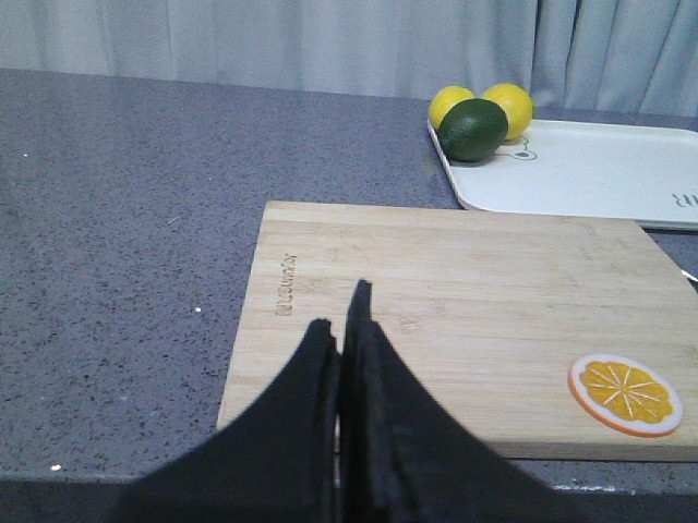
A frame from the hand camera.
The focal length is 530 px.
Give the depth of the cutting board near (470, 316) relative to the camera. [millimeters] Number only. 350
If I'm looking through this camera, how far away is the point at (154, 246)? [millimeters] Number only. 421
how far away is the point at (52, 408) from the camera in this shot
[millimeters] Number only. 285
